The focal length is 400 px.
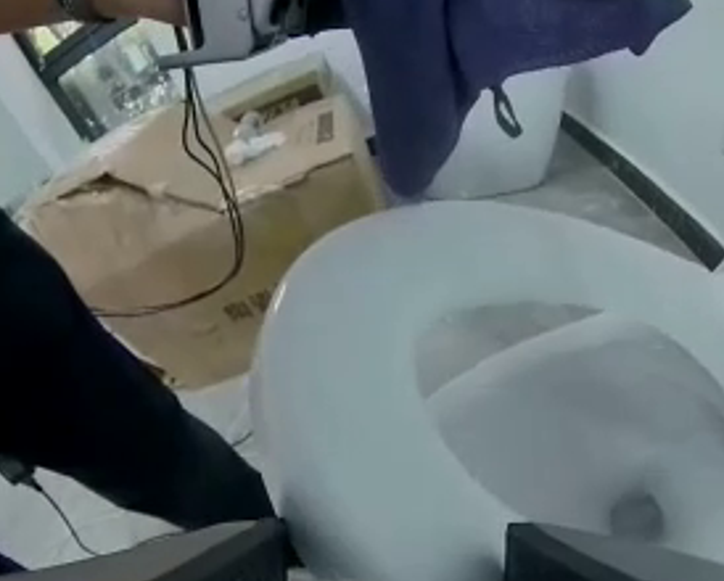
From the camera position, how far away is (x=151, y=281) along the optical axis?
0.866 metres

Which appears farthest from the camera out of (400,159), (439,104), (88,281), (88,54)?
(88,54)

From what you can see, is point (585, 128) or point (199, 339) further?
point (585, 128)

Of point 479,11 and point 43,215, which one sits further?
point 43,215

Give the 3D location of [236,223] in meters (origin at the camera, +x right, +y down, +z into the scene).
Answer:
(-0.259, -0.141, 0.814)

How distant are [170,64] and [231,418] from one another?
0.948 meters

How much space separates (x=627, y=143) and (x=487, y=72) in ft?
4.042

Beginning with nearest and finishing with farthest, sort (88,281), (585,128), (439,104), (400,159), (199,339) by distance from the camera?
1. (439,104)
2. (400,159)
3. (88,281)
4. (199,339)
5. (585,128)

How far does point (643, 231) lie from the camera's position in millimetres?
984

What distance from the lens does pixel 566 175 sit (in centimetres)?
127.7

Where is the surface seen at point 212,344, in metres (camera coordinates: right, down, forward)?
(-0.392, 0.137, 1.015)

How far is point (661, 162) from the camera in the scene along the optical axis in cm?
91.9

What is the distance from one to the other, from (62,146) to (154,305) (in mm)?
1818

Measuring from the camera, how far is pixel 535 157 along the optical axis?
46.84 inches

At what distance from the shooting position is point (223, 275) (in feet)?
2.911

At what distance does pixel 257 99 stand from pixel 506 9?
127.9cm

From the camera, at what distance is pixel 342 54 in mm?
1522

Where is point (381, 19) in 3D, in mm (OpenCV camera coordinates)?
(7, -130, 175)

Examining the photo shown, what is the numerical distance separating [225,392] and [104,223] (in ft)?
1.775

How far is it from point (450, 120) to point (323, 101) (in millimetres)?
1073

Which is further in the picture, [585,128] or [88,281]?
[585,128]

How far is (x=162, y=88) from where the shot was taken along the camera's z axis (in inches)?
73.70

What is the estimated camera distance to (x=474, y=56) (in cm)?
17.2
